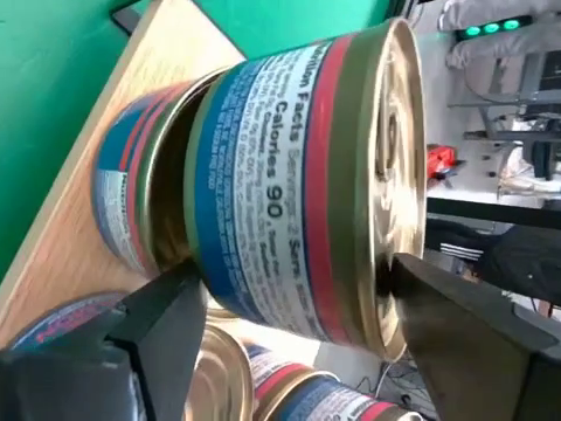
At what distance from the camera does pixel (445, 81) appear, in centimeters? Return JSON.
Answer:
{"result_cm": 277}
Which is nearer to us in this shot, pixel (549, 178) or pixel (306, 208)? Return JSON.
Answer:
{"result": "pixel (306, 208)"}
What distance is pixel (366, 331) from the camera at, in centimeters? Return JSON.
Answer:
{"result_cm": 9}
Please identify which of pixel (454, 71) and the blue-and-red labelled can at (293, 193) is nearest the camera. Return JSON.
Answer:
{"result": "blue-and-red labelled can at (293, 193)"}
What distance is pixel (494, 188) from the camera at, in centimeters? Return JSON.
Answer:
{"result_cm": 395}
how far away is pixel (216, 218) from the camera in this shot
I need it in centimeters. Return JSON.
Answer:
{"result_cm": 9}
